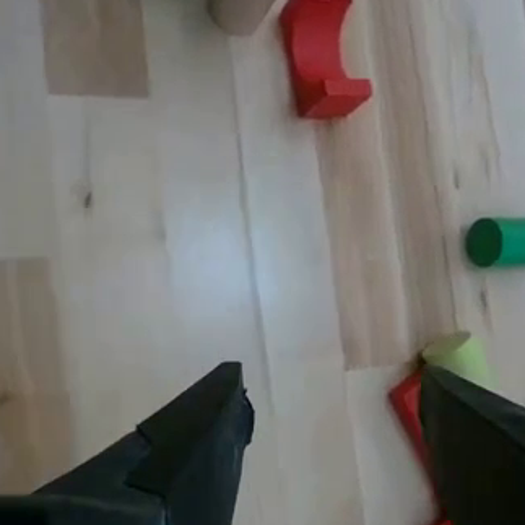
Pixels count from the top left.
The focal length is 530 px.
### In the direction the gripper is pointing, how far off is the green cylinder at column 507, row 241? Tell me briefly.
19.7 cm from the fingertips.

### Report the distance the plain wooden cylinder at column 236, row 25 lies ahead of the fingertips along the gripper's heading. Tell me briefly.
20.4 cm.

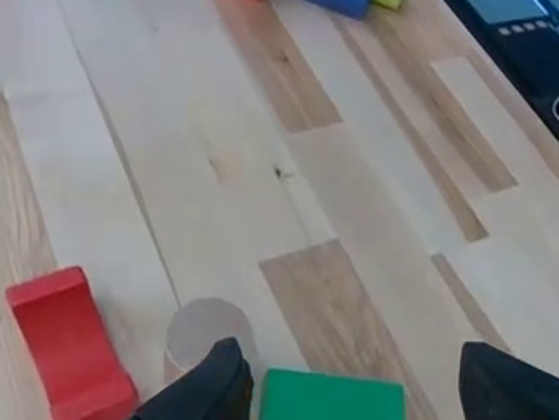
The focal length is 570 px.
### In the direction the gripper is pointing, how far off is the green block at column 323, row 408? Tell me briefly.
10.4 cm from the fingertips.

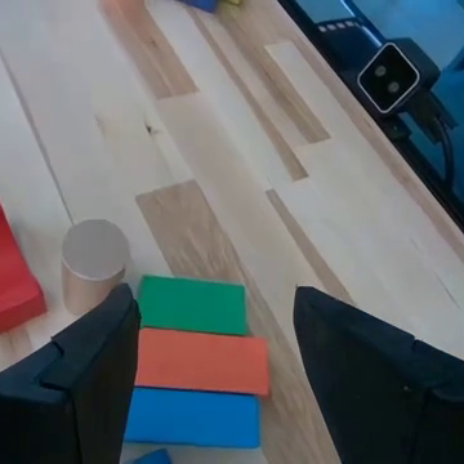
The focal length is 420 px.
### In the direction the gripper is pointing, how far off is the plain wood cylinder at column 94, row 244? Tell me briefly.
7.6 cm from the fingertips.

